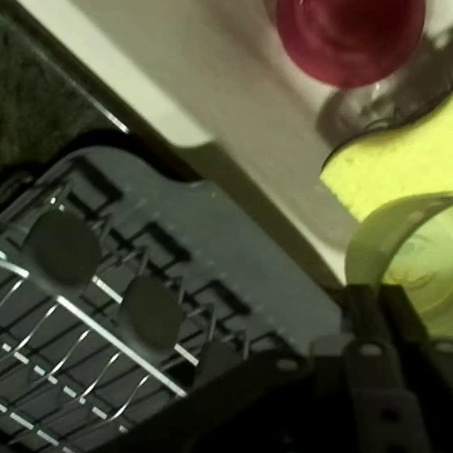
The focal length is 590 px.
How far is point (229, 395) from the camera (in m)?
0.11
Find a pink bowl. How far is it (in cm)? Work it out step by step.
Location: (351, 13)
Edge pixels: (278, 30), (422, 30)
Apparent span = 422 − 278 = 144 px
True span ≈ 12.1 cm
Distance = focal length × true span ÷ apparent span = 590 × 12.1 ÷ 144 = 49.6 cm
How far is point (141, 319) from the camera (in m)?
0.33
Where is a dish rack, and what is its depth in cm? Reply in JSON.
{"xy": [2, 342], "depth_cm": 49.2}
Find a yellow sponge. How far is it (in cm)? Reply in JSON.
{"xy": [438, 155], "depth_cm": 42.1}
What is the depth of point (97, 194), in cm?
39.3
